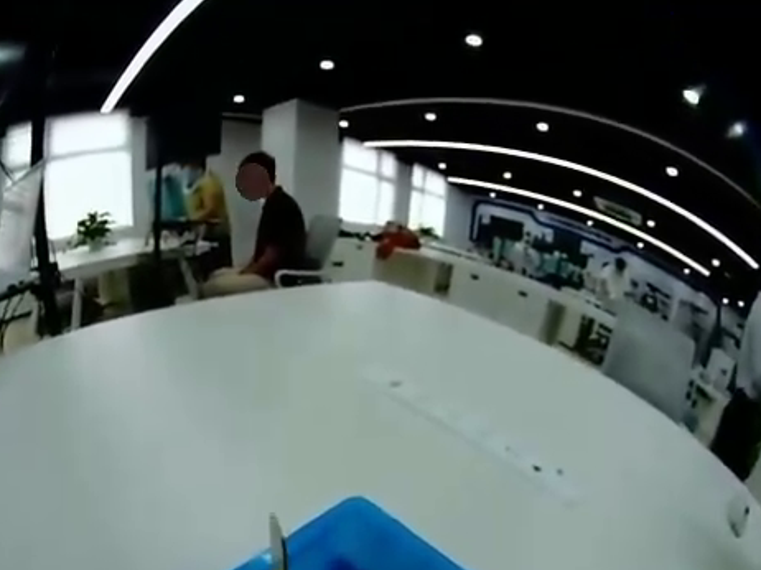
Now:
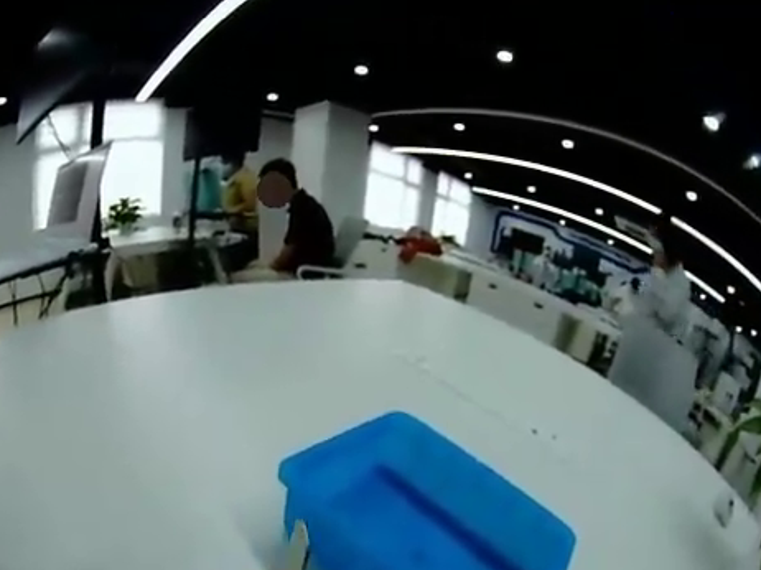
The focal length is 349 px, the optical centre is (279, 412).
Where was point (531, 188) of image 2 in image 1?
[507, 174]
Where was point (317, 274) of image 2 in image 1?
[294, 279]
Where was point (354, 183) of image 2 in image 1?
[326, 181]
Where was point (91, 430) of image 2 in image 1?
[10, 516]
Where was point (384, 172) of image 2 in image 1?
[356, 167]
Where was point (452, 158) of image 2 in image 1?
[425, 150]
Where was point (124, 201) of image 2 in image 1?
[92, 216]
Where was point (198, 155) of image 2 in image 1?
[159, 164]
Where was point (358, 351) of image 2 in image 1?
[324, 380]
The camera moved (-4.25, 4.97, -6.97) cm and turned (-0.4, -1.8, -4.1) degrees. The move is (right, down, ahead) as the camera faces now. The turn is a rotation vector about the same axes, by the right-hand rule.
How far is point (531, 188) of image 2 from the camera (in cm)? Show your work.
In image 1: (507, 174)
Lens distortion: too large to triangulate
Depth: about 368.4 cm
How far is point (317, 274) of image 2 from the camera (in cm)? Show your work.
In image 1: (294, 279)
Lens distortion: too large to triangulate
Depth: about 184.4 cm
